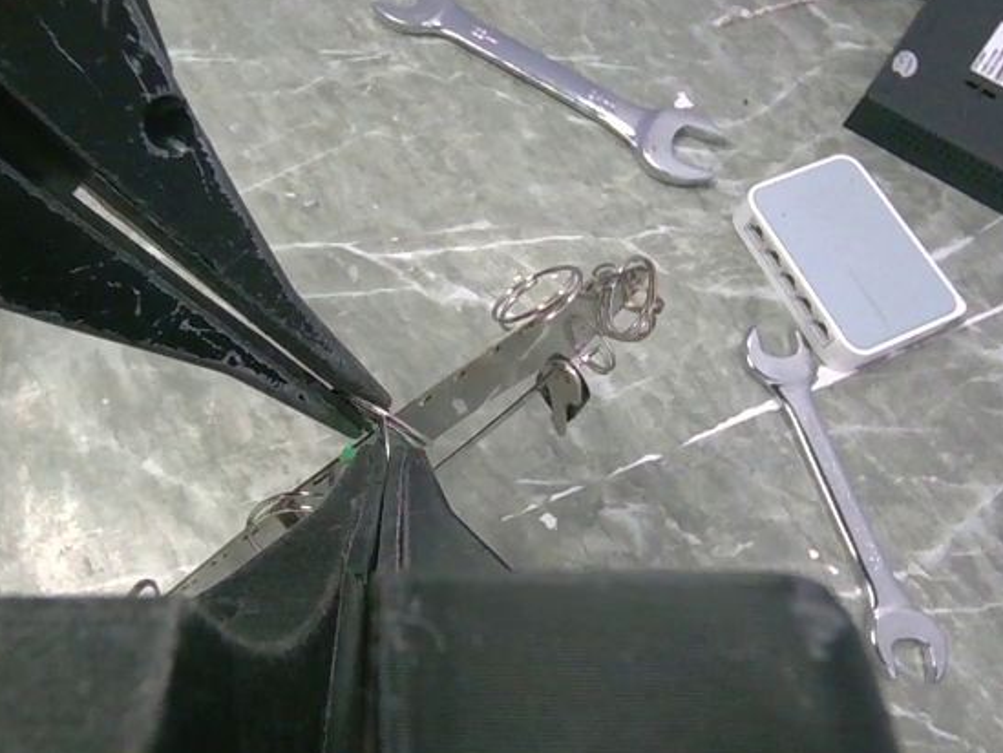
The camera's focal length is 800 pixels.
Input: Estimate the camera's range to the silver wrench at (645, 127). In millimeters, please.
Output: 442 mm
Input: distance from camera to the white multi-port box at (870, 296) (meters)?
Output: 0.388 m
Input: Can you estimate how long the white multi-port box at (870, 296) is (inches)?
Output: 4.2 in
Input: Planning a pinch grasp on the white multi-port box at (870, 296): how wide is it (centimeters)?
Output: 7.5 cm
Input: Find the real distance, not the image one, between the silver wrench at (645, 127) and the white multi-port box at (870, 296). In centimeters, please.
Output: 14.9 cm
